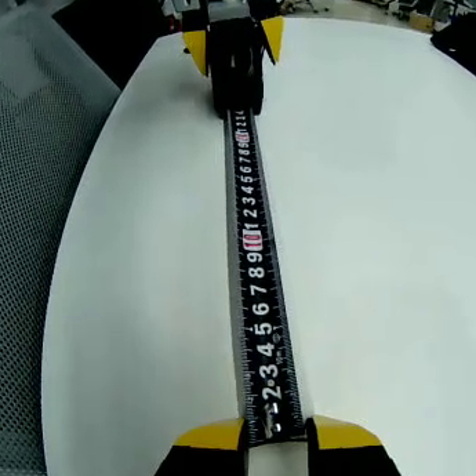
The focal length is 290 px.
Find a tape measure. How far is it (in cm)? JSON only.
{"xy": [265, 364], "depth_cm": 13.1}
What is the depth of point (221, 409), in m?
0.130
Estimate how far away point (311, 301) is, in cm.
15.3
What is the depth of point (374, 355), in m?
0.139
